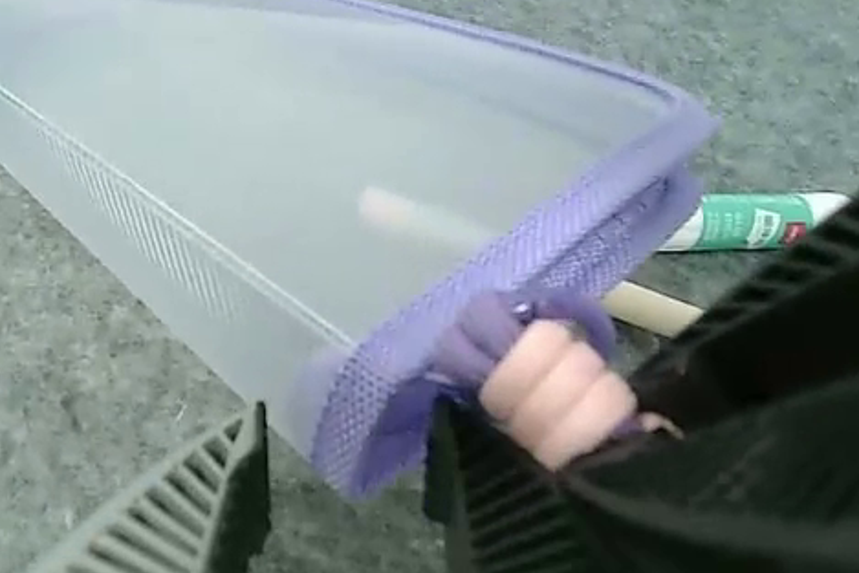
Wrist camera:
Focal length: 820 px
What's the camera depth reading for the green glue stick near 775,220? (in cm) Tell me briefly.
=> The green glue stick near 775,220 sits about 28.8 centimetres away.
